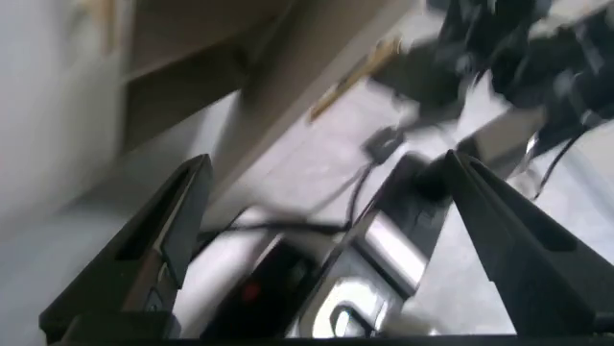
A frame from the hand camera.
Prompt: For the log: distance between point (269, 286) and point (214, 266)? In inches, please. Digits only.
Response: 4.6

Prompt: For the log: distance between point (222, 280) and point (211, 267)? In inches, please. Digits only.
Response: 1.3

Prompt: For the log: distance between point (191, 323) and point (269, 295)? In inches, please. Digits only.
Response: 6.0

